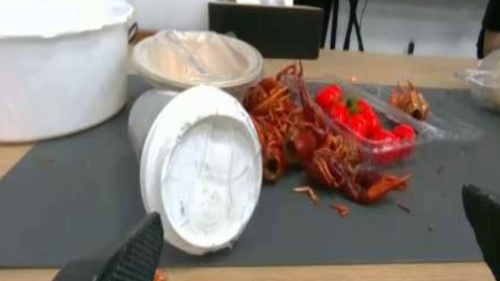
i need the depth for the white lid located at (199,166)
Around 273 mm.
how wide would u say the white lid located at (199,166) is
Around 89 mm.
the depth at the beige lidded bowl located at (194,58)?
Around 472 mm.
